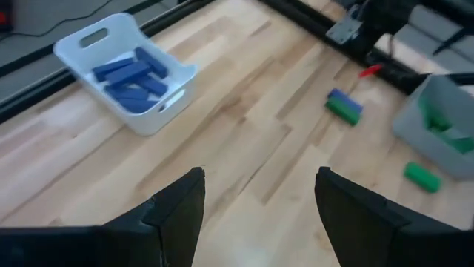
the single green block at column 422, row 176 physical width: 1.4 inches.
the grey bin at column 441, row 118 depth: 20.1 inches.
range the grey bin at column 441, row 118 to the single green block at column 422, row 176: 6.3 inches.
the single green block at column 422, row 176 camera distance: 17.6 inches.
